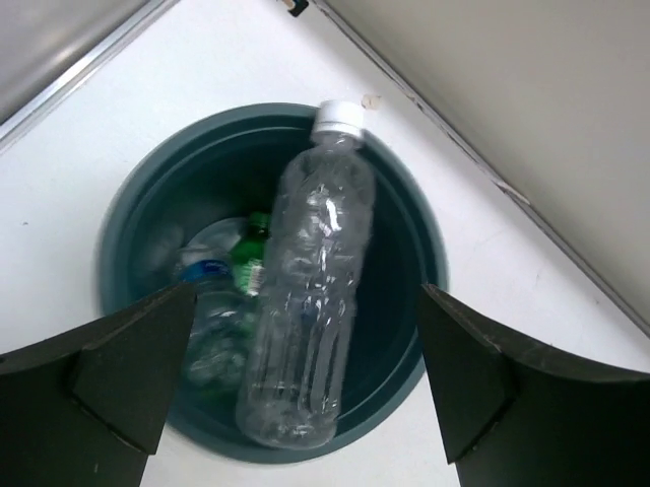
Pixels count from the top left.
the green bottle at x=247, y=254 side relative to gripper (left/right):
left
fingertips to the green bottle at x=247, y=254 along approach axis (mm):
179
